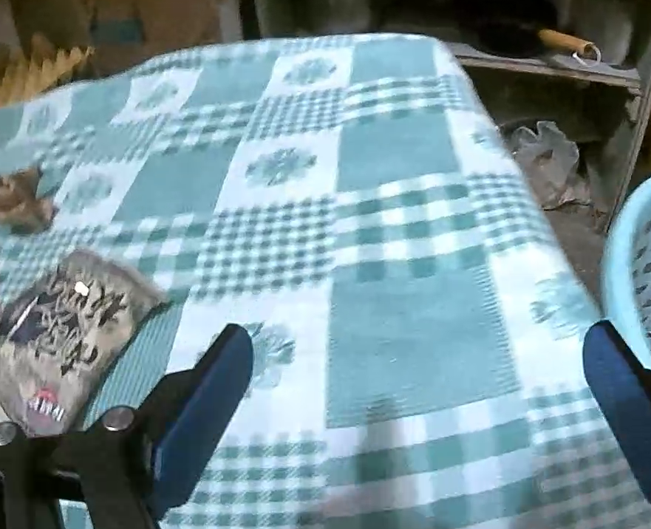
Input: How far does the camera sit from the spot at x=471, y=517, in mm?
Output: 142
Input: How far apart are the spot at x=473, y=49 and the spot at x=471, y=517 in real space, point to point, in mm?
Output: 776
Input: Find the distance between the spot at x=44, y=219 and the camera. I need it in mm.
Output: 296
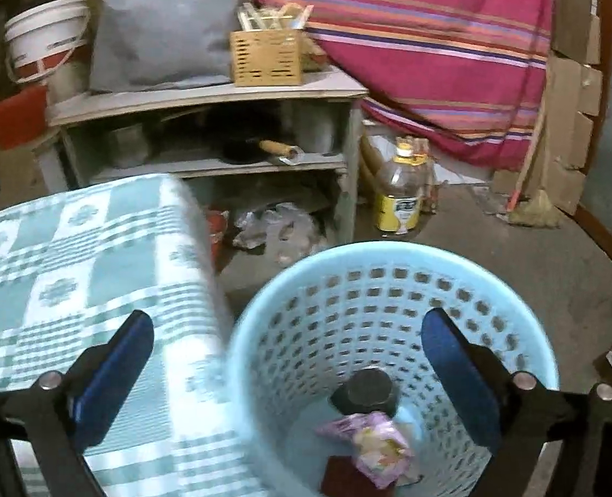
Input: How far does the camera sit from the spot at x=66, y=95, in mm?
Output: 741
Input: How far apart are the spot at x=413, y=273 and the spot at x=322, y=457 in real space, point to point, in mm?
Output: 246
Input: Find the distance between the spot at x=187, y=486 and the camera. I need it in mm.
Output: 154
